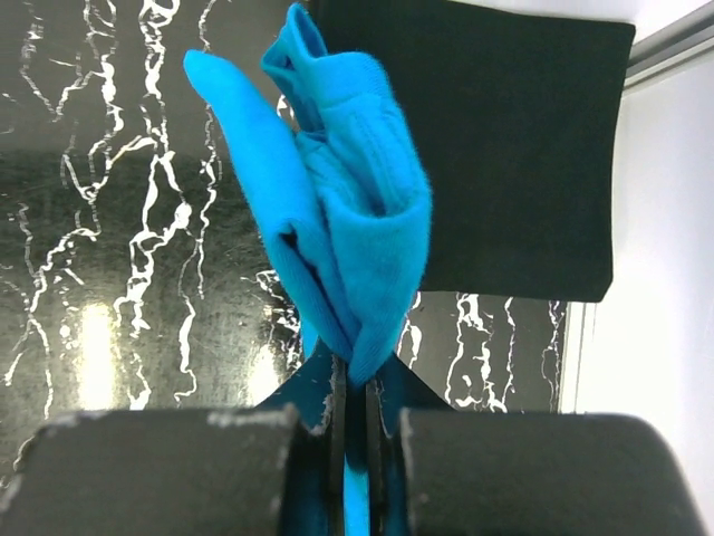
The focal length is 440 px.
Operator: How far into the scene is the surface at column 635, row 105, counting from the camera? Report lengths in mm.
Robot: Approximately 419 mm
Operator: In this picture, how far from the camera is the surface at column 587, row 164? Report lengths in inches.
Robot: Approximately 14.6 in
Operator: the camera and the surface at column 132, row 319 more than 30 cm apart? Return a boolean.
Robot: True
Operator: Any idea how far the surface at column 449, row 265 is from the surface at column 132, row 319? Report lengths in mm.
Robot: Approximately 264 mm
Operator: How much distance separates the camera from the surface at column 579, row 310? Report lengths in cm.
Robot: Approximately 42.2 cm
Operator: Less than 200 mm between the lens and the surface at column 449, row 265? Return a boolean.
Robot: False
